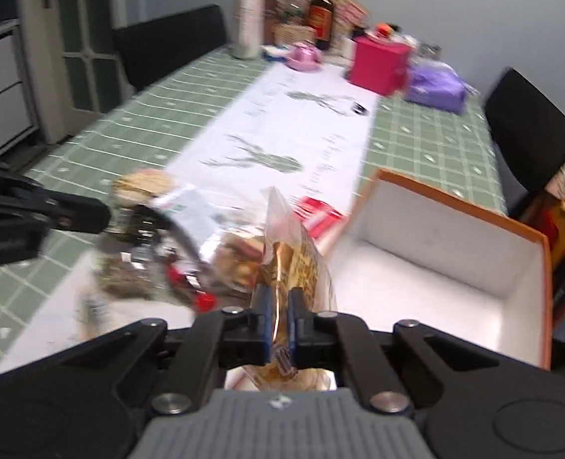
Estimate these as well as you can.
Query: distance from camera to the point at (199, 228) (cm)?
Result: 43.1 centimetres
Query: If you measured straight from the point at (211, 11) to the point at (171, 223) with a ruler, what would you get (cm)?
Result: 85.7 centimetres
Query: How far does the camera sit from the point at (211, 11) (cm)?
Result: 99.1 centimetres
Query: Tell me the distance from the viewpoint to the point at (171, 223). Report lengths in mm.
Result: 445 millimetres
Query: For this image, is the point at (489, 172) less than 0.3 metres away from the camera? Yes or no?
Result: No
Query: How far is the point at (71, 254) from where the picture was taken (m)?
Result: 0.418 metres
